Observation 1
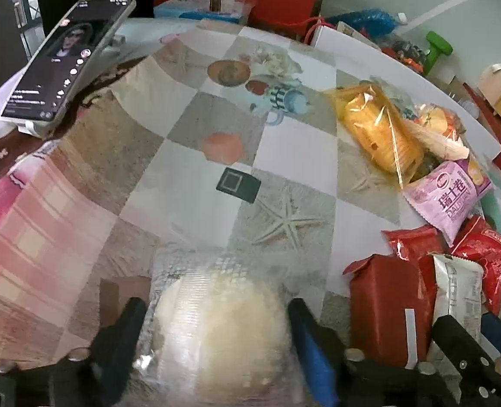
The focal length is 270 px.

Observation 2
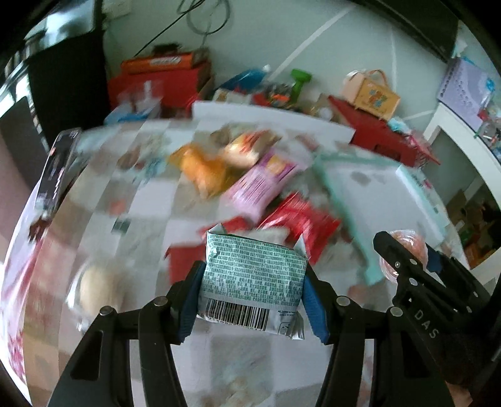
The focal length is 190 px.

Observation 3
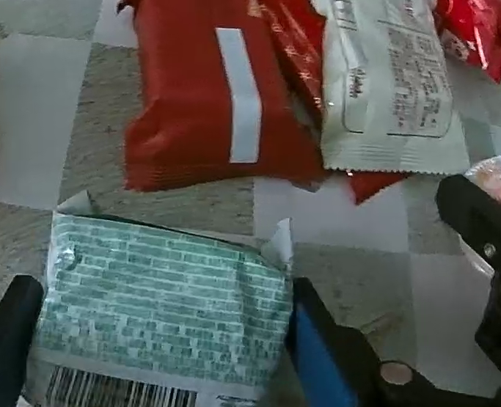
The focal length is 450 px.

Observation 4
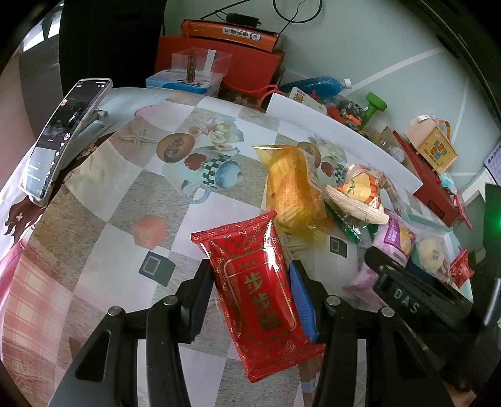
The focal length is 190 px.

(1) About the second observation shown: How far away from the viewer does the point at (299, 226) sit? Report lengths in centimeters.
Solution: I'd say 20.7 centimeters.
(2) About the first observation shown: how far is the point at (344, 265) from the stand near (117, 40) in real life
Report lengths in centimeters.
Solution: Just about 30.4 centimeters.
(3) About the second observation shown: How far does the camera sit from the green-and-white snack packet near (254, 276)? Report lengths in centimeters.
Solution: Somewhere near 10.0 centimeters.
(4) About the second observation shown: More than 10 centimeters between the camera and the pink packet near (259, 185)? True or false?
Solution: true
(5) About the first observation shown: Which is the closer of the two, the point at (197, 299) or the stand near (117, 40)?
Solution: The point at (197, 299) is closer to the camera.
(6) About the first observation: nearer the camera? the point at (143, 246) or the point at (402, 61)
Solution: The point at (143, 246) is nearer.
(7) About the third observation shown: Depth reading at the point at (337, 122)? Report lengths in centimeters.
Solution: Roughly 14.6 centimeters.
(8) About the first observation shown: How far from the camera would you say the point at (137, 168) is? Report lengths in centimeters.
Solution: Its depth is about 15.0 centimeters.
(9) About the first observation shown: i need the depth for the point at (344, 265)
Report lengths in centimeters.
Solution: Somewhere near 15.4 centimeters.
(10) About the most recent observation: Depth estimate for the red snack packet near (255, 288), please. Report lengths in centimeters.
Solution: About 11.2 centimeters.
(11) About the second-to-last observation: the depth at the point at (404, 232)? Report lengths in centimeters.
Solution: 16.2 centimeters from the camera.
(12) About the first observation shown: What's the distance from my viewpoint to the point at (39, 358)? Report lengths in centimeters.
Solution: Somewhere near 7.5 centimeters.
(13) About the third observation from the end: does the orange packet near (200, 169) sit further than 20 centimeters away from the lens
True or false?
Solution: true
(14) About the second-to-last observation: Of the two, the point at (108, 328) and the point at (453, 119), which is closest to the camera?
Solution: The point at (108, 328) is the nearer one.
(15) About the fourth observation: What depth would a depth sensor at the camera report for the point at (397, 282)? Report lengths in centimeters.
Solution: Roughly 9.3 centimeters from the viewpoint.
